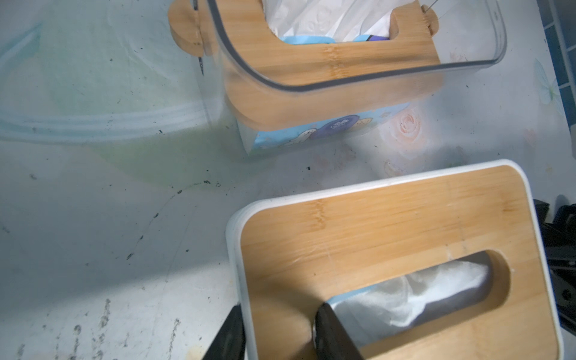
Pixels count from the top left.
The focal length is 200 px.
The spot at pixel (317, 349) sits 8.3 cm from the camera.
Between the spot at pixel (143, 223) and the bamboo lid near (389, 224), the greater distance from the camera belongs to the spot at pixel (143, 223).
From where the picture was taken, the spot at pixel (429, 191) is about 10.8 cm away.
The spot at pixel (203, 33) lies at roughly 9.7 cm from the camera.
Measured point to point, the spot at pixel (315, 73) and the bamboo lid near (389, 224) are 8.7 cm apart.
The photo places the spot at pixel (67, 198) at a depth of 13.5 cm.
